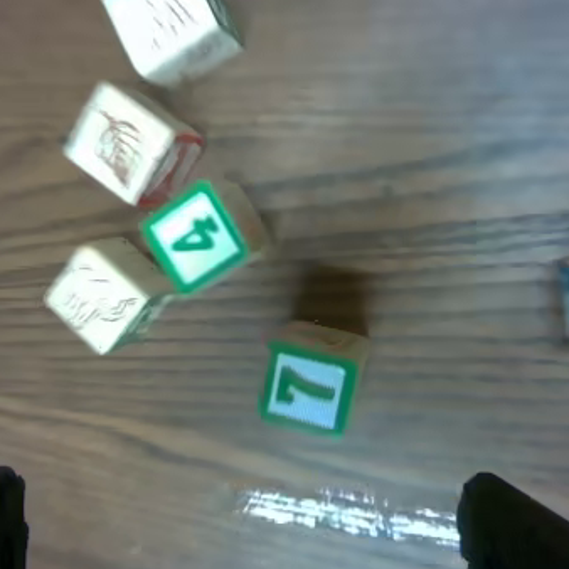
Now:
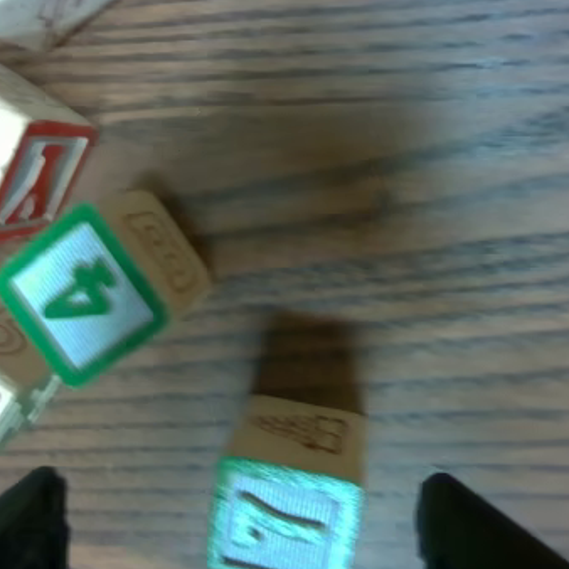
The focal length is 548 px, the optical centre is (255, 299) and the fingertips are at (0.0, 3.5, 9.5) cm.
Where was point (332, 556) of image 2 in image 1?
[338, 410]
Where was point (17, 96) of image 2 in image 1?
[166, 118]
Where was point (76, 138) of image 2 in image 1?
[194, 145]
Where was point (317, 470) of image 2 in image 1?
[332, 355]
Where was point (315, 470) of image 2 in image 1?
[331, 355]
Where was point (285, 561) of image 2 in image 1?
[308, 413]
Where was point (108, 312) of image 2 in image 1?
[211, 248]
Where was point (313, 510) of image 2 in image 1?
[328, 380]
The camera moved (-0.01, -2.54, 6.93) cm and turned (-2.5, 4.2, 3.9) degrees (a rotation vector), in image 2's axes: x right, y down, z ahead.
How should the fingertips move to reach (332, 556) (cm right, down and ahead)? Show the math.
Same point in image 1: (338, 410)
Lens distortion: small
Without the rotation = (338, 410) rotated by (2.5, -4.2, -3.9) degrees = (303, 380)
Disparity in y = 380 − 556 = -176 px
Pixels from centre = 380 − 299 = 81 px
Depth = (focal length × move down − pixels from centre × move ahead) ÷ disparity = (548 × (-2.54) − 81 × 6.93) ÷ (-176) = (-1391.92 − 561.33) ÷ (-176) = -1953.25 ÷ (-176) = 11.1 cm
Right of the camera = (x − centre x) × depth ÷ focal length = (332 − 255) × 11.1 ÷ 548 = 1.6 cm
Down from the camera = (y − centre y) × depth ÷ focal length = (556 − 299) × 11.1 ÷ 548 = 5.2 cm
Offset = (right, down, depth) − fingertips = (1.6, 5.2, 11.1) − (0.0, 3.5, 9.5) = (1.6, 1.7, 1.6) cm
Would closing now pinch that exact spot? no
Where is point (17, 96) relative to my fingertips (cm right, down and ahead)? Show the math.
Same point in image 1: (166, 118)
Lens distortion: small
Without the rotation = (166, 118) rotated by (2.5, -4.2, -3.9) degrees = (109, 96)
Disparity in x = 109 − 17 = 92 px
Pixels from centre = 109 − 255 = -146 px
Depth = (focal length × move right − pixels from centre × move ahead) ÷ disparity = (548 × (-0.01) − (-146) × 6.93) ÷ 92 = (-5.48 − (-1011.78)) ÷ 92 = 1006.3 ÷ 92 = 10.9 cm
Right of the camera = (x − centre x) × depth ÷ focal length = (17 − 255) × 10.9 ÷ 548 = -4.7 cm
Down from the camera = (y − centre y) × depth ÷ focal length = (96 − 299) × 10.9 ÷ 548 = -4.0 cm
Offset = (right, down, depth) − fingertips = (-4.7, -4.0, 10.9) − (0.0, 3.5, 9.5) = (-4.7, -7.5, 1.4) cm
Would closing now pinch that exact spot? no
